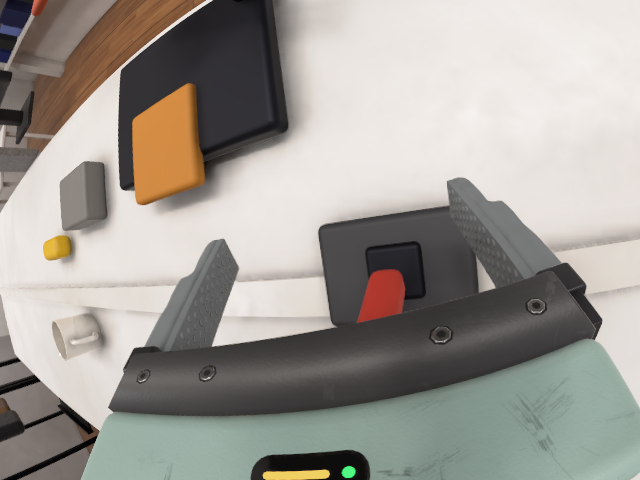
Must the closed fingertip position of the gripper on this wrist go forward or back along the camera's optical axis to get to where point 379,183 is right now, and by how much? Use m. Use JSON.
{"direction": "forward", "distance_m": 0.139}

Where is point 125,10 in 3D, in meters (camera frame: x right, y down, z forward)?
(-1.628, -1.921, 1.842)

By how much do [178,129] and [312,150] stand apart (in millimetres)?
164

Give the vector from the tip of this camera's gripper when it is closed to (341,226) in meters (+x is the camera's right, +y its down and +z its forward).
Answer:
(0.011, -0.006, 0.133)

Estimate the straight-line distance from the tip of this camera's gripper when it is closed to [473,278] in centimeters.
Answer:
15.1

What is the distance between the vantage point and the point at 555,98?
0.212 m

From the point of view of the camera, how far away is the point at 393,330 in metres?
0.061

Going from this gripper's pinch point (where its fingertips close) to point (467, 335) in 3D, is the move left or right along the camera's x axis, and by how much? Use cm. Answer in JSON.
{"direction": "right", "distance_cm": 2.0}

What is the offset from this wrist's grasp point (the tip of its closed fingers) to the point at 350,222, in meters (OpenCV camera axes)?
(0.019, -0.009, 0.131)

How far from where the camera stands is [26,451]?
2.367 m

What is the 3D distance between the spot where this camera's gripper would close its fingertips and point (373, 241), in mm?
127

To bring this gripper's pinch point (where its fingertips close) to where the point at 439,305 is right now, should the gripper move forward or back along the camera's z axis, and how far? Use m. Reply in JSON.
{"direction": "back", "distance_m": 0.090}

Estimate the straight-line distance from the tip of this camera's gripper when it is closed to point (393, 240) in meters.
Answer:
0.125

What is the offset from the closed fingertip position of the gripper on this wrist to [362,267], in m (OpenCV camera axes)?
(0.030, 0.030, 0.127)

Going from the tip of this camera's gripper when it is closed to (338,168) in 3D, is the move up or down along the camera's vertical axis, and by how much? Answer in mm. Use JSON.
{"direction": "up", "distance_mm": 63}

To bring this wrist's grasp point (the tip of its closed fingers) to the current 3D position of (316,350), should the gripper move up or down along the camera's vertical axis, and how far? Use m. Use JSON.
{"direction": "down", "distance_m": 0.029}

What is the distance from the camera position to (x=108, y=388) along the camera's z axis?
59.4 cm

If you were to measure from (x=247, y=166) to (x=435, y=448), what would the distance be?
1.146 ft

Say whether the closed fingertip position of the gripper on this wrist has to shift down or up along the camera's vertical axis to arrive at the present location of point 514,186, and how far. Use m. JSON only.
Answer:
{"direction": "up", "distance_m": 0.040}

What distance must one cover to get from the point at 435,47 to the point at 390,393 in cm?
30.8
